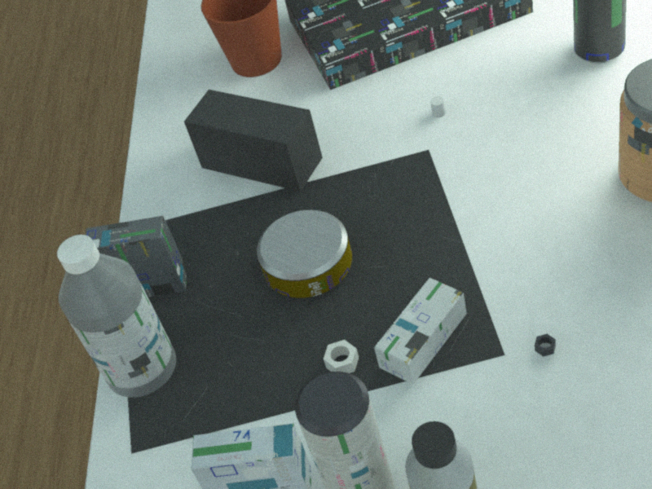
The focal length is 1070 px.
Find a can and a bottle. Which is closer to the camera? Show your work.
Can: at (305, 253), depth ≈ 97.1 cm
Bottle: at (438, 460), depth ≈ 72.3 cm
Compare the depths: 72.3 < 97.1
Answer: bottle
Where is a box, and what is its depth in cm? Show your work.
Location: (420, 330)
Edge pixels: (389, 372), (452, 288)
Size in the image = √((452 - 389)² + (372 - 288)²) = 105 px
True size ≈ 9.0 cm
Distance from the camera = focal length · true size / size in the image = 1070 · 9.0 / 105 = 91.7 cm
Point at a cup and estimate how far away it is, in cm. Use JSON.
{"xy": [246, 37], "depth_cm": 115.6}
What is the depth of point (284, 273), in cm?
96.1
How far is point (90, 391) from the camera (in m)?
2.09
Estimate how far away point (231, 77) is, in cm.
121.7
